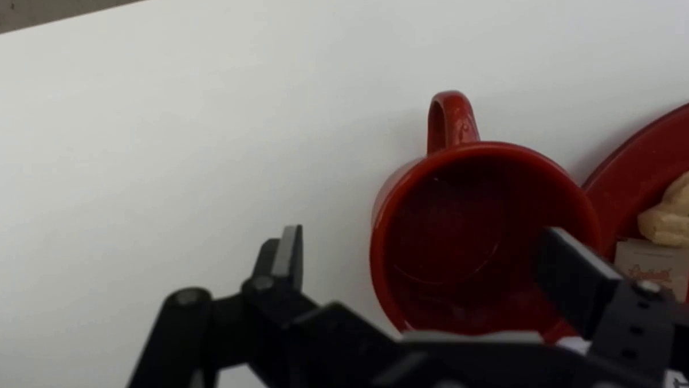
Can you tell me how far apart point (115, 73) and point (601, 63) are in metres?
0.277

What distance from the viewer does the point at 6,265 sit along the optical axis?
0.254 meters

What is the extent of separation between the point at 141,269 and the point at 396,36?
204 millimetres

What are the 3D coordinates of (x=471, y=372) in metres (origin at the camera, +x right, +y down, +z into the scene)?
(0.026, 0.037, 0.088)

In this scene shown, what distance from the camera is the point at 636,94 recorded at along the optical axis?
24.0cm

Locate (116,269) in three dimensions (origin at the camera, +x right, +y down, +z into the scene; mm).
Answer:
(-139, 46, 254)

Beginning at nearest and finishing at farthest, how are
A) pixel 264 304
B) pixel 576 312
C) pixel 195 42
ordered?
pixel 264 304 → pixel 576 312 → pixel 195 42

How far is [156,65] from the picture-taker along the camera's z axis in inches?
9.54

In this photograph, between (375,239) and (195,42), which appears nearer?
(375,239)

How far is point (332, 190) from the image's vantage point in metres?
0.248

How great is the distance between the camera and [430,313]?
0.198 meters

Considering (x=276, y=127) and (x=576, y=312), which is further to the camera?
(x=276, y=127)

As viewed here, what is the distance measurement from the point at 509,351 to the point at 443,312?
111 millimetres

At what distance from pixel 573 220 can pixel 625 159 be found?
92 mm

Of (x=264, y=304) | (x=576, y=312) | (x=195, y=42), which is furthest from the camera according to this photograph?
(x=195, y=42)

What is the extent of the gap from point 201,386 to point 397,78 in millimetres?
197

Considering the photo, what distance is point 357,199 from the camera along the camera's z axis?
24.8cm

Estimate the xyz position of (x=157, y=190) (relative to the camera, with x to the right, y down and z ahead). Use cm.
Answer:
(-11.2, -0.2, 24.9)

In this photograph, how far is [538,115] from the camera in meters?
0.242

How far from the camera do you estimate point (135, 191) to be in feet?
0.818

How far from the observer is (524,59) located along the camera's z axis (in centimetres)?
23.9

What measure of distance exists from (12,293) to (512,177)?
0.298m

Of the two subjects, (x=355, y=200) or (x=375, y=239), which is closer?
(x=375, y=239)
